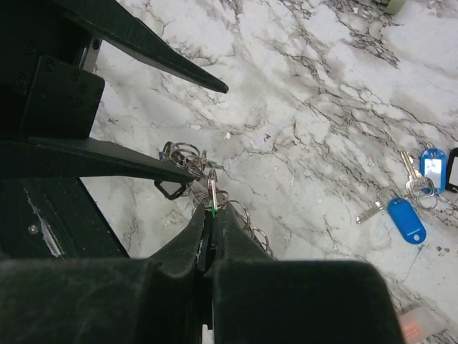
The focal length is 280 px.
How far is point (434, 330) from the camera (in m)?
0.252
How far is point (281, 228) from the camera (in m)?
0.301
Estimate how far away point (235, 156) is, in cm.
32.6
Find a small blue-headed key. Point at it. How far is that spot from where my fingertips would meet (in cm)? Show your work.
Where the fingertips would meet: at (220, 211), depth ~ 14.9 cm
Small blue-headed key: at (401, 211), depth ~ 28.2 cm
Forward = object depth - fingertip depth = 28.2 - 14.9 = 13.3 cm
Right of the fingertips ~ 17.9 cm
Down from the fingertips ~ 1.9 cm
Straight-line distance = sqrt(forward**2 + right**2 + down**2) = sqrt(13.3**2 + 17.9**2 + 1.9**2) = 22.4 cm
